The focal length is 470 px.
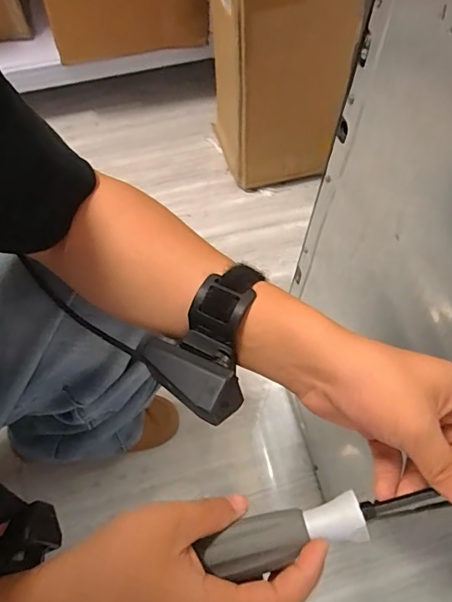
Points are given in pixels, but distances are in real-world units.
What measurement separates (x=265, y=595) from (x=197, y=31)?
99.1 centimetres

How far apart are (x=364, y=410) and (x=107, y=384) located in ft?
0.849

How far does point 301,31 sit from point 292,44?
0.025 metres

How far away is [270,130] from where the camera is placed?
96.8 centimetres

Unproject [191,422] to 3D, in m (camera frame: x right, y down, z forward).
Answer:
(-0.063, 0.216, 0.787)

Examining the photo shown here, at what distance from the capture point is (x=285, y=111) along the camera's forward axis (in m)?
0.944

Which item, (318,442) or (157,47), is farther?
(157,47)

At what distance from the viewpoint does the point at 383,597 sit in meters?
0.640

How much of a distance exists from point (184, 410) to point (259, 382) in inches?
5.49

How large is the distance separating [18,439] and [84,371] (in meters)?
0.275

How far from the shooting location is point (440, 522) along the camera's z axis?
68.7 centimetres

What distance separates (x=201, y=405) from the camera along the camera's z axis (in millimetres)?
278

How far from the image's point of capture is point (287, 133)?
3.193ft

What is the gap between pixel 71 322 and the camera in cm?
39.2

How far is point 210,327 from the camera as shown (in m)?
0.297

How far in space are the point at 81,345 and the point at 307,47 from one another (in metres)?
0.702

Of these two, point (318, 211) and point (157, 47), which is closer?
point (318, 211)

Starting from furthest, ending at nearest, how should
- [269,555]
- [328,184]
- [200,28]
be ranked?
[200,28] → [328,184] → [269,555]

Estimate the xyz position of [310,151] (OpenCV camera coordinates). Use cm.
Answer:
(16.9, -29.9, 98.9)

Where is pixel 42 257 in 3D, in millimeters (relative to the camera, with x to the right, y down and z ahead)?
(-139, -30, 348)

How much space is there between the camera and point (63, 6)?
887 mm

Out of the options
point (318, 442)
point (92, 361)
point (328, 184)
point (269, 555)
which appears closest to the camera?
point (269, 555)
